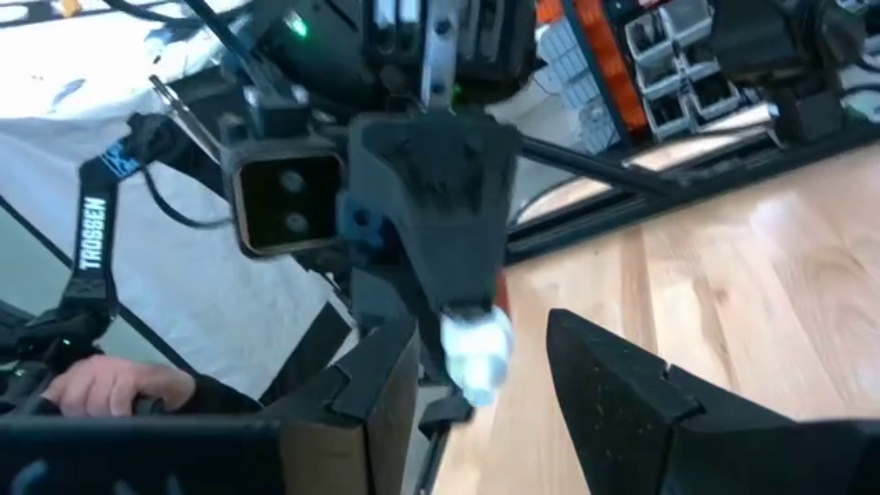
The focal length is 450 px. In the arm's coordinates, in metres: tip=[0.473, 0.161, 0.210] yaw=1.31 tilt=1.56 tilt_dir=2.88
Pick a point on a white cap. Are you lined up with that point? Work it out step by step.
White cap: pixel (473, 349)
Spot straight below the gripper: (487, 326)
Offset right in the picture ≈ -0.005 m
Offset up in the picture ≈ -0.004 m
Picture right, in the arm's axes = (cos(yaw), sin(yaw)) = (cos(1.31), sin(1.31)) = (0.258, 0.966)
Picture up, in the arm's axes = (-sin(yaw), cos(yaw)) = (-0.966, 0.258)
Move = offset right · picture right + offset up · picture up = -0.005 · (0.258, 0.966) + (-0.004) · (-0.966, 0.258) = (0.003, -0.006) m
Target = tip + move = (0.473, 0.161) + (0.003, -0.006) = (0.476, 0.155) m
Length of the move = √(0.003² + (-0.006)²) = 0.007 m
Lined up (within 0.02 m)? 0.007 < 0.02, so yes
